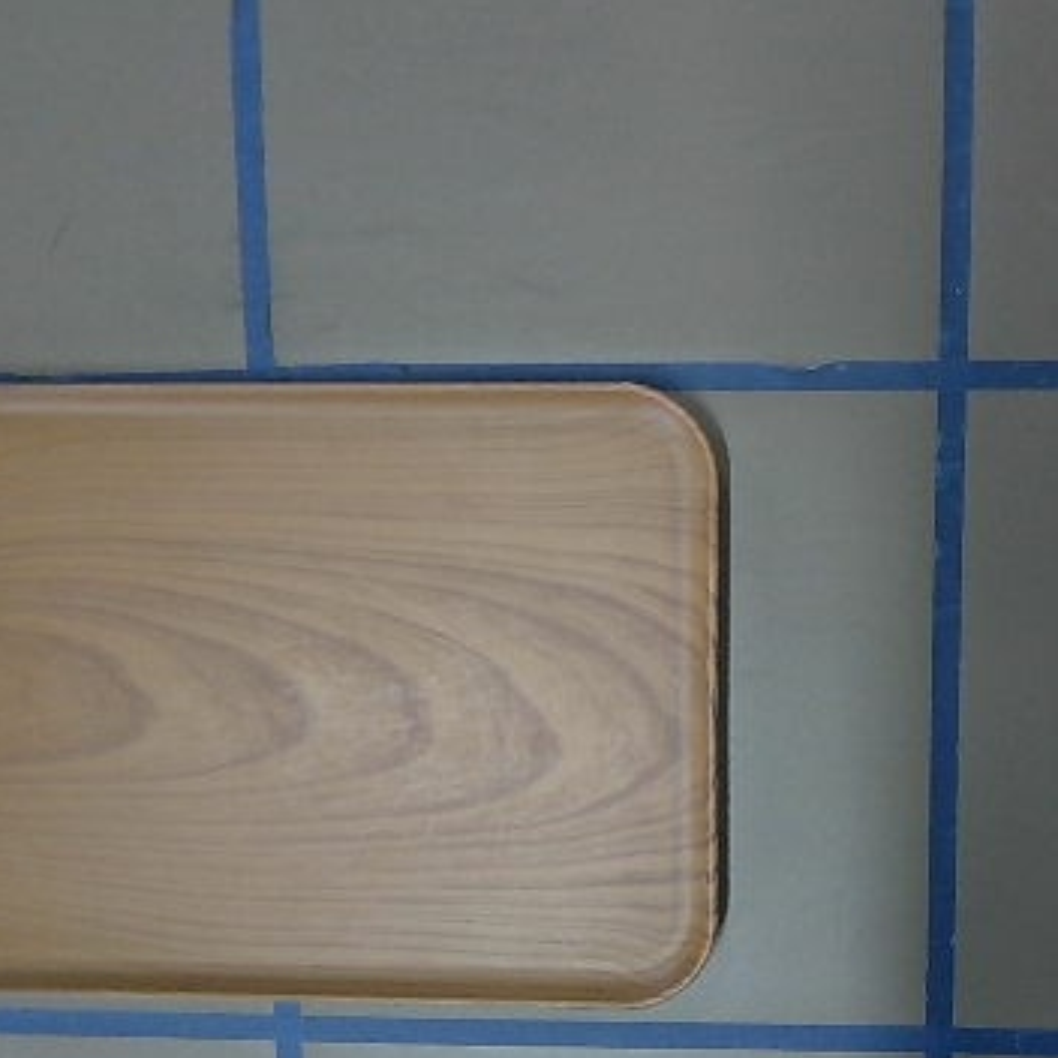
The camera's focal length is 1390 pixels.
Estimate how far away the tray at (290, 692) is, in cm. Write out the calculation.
Physical size: about 22.5 cm
Edges: (287, 389), (287, 996)
Size in the image = 996 - 389 = 607 px
Distance = focal length * physical size / size in the image = 1390 * 22.5 / 607 = 51.5 cm
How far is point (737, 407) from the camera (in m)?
0.489
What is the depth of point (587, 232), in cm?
48.5
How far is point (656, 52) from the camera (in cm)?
47.6
